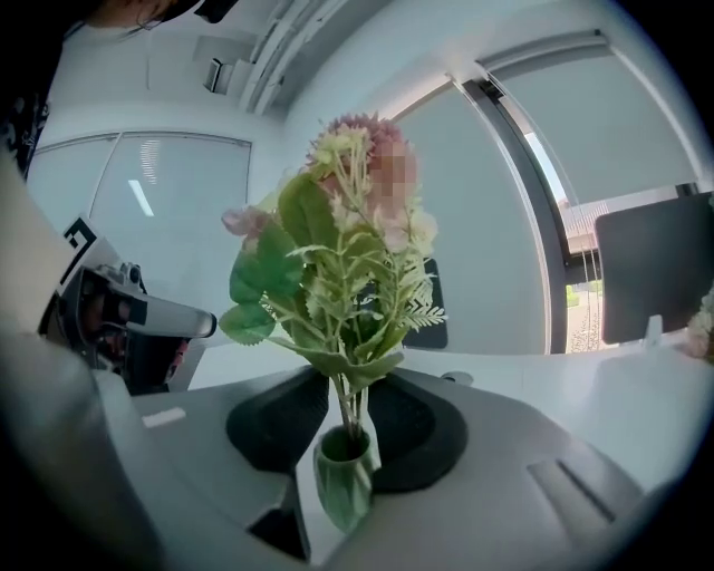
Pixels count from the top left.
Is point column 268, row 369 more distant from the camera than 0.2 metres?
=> Yes
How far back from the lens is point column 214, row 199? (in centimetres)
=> 87.2 centimetres
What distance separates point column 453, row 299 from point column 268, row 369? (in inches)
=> 25.0 inches
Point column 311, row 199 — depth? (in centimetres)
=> 7.8 centimetres
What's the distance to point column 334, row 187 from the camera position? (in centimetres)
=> 7.8 centimetres
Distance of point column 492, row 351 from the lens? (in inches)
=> 16.6 inches
